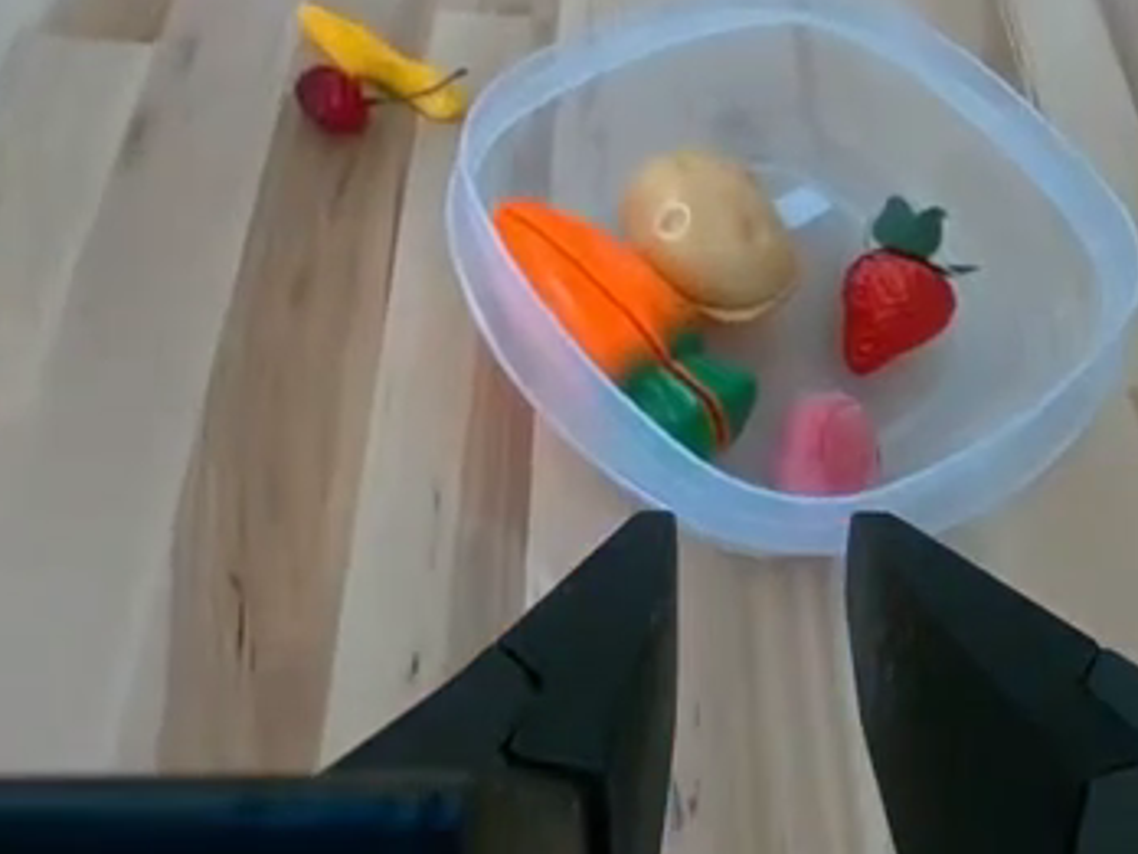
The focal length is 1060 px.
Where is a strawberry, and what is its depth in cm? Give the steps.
Pixel: (897, 286)
Edge pixels: (856, 370), (944, 216)
Apparent size = sqrt((944 - 856)^2 + (370 - 216)^2) = 177 px
True size: about 5.0 cm
Distance = focal length * true size / apparent size = 1060 * 5.0 / 177 = 29.9 cm
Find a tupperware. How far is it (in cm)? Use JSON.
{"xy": [783, 67], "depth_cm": 39.0}
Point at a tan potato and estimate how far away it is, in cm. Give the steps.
Pixel: (711, 237)
Edge pixels: (646, 164), (783, 300)
Apparent size = sqrt((783 - 646)^2 + (300 - 164)^2) = 193 px
True size: about 5.5 cm
Distance = focal length * true size / apparent size = 1060 * 5.5 / 193 = 30.2 cm
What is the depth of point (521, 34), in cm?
37.9
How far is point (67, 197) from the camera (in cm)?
31.5
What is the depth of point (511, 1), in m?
0.388
